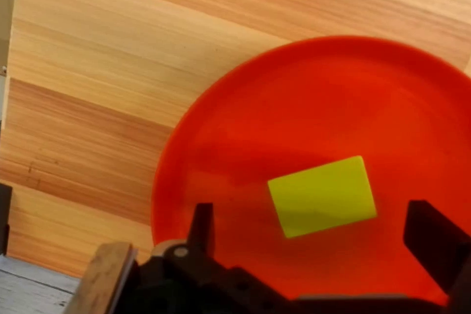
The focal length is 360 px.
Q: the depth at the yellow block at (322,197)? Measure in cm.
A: 18.6 cm.
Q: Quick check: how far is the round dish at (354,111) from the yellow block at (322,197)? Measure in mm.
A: 47 mm.
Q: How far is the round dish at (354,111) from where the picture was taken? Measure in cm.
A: 18.7 cm.
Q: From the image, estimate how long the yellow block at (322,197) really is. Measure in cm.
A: 5.0 cm.
